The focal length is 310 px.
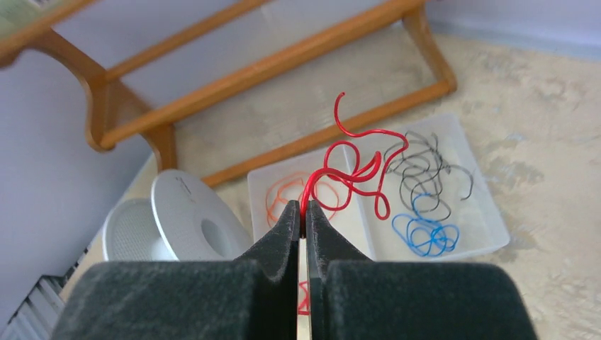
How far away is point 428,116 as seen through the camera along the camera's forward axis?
17.67 inches

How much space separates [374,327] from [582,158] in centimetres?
47.3

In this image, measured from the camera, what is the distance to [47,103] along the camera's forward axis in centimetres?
48.2

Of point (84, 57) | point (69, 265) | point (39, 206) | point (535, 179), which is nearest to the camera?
point (535, 179)

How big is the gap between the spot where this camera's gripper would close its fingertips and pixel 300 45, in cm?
27.5

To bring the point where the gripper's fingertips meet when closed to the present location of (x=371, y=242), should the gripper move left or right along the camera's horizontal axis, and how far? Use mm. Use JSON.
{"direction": "right", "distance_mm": 88}

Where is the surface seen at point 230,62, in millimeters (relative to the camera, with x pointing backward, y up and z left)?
(-577, 211, 142)

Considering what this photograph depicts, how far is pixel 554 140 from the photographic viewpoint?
0.385m

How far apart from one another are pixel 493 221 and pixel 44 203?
2.282 ft

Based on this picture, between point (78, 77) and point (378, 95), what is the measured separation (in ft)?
1.443

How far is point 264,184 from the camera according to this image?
472 millimetres

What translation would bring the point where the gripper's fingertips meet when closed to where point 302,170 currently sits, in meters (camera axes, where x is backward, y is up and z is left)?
(-0.315, 0.022, 0.004)

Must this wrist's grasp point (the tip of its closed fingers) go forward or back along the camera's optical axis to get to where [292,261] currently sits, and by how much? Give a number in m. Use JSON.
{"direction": "back", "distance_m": 0.072}

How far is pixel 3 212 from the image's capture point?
49.0 cm

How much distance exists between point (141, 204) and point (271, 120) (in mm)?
251

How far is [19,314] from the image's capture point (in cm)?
55.9

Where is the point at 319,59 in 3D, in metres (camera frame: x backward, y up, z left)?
(-0.549, 0.206, -0.025)

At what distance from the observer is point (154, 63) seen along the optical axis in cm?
52.4

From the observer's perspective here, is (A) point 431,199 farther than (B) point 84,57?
No

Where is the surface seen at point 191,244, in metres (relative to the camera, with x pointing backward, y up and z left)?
(-0.312, -0.071, 0.117)

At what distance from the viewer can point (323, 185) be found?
458mm

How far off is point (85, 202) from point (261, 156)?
0.373 m

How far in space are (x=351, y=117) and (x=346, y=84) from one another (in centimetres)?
8.2

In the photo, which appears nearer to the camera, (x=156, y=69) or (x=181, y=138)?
(x=156, y=69)

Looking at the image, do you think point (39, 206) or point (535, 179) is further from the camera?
point (39, 206)

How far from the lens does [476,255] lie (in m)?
0.366

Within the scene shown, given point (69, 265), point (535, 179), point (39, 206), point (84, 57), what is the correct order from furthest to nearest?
1. point (69, 265)
2. point (39, 206)
3. point (84, 57)
4. point (535, 179)
